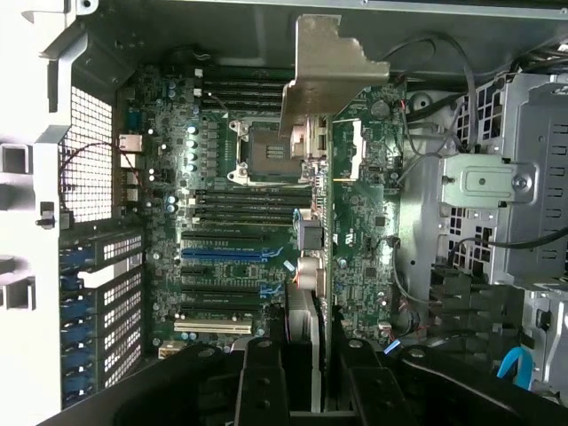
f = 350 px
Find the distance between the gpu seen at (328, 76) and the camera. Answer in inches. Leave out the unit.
3.6
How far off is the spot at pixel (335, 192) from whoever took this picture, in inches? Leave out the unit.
15.5
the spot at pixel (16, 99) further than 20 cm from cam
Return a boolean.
true
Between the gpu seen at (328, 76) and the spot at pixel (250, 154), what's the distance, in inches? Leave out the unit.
11.9
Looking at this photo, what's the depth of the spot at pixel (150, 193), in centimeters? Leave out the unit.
38.7
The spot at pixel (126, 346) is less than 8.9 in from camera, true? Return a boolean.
false
